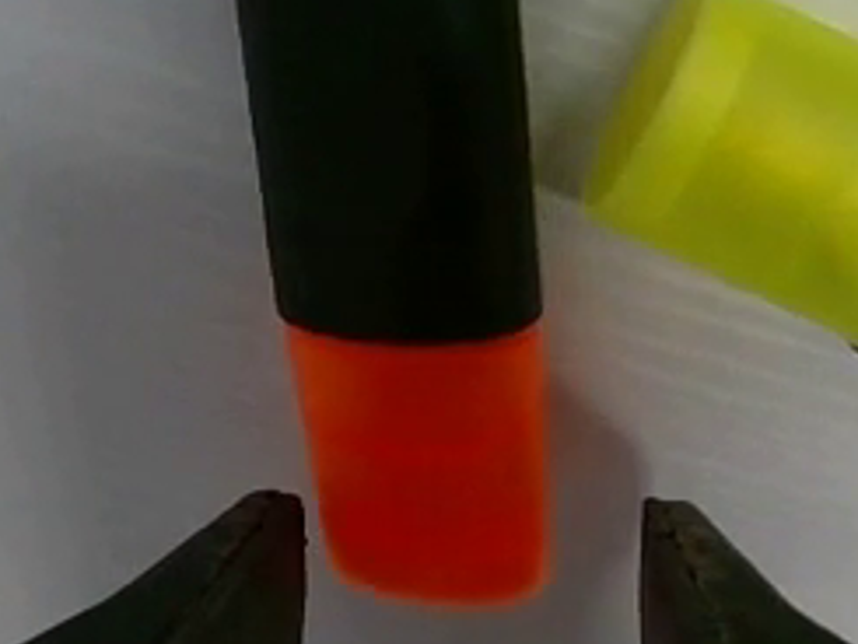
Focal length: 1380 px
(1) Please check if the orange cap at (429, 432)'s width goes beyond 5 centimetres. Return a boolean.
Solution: false
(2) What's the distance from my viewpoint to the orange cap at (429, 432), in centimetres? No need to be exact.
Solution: The orange cap at (429, 432) sits about 14 centimetres away.
